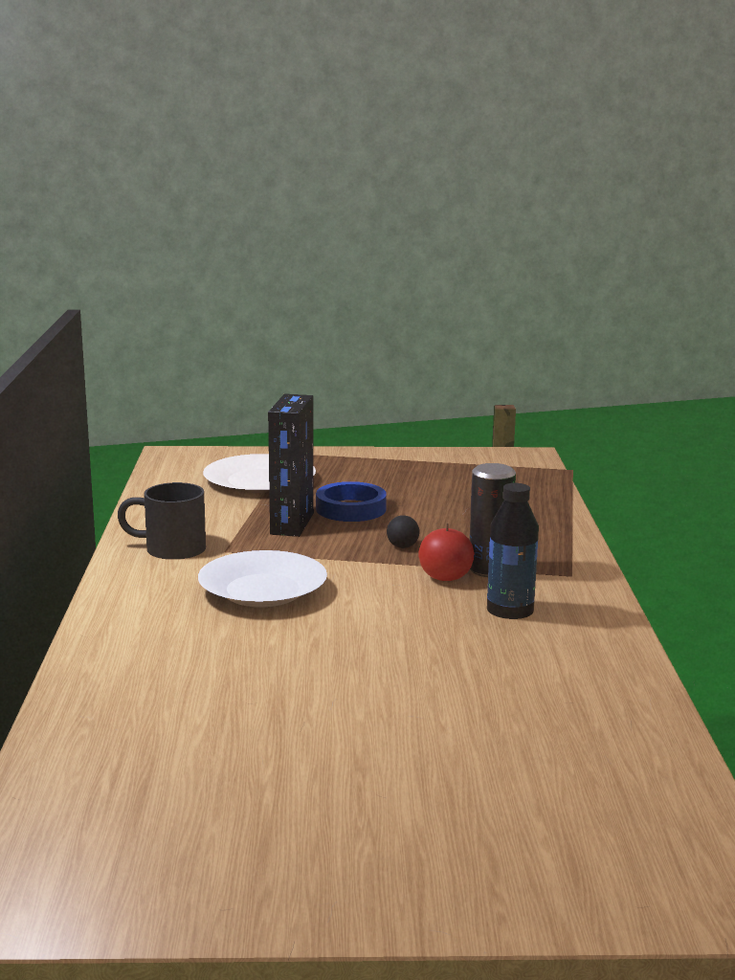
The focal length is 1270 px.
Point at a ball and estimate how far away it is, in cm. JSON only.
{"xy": [403, 531], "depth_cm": 162.7}
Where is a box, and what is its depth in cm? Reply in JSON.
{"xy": [291, 464], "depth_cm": 165.3}
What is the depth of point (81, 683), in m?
1.29
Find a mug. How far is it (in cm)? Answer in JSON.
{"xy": [170, 520], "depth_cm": 159.0}
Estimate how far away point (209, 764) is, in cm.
115.4
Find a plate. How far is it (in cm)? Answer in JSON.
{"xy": [262, 577], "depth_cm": 154.7}
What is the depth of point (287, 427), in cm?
163.7
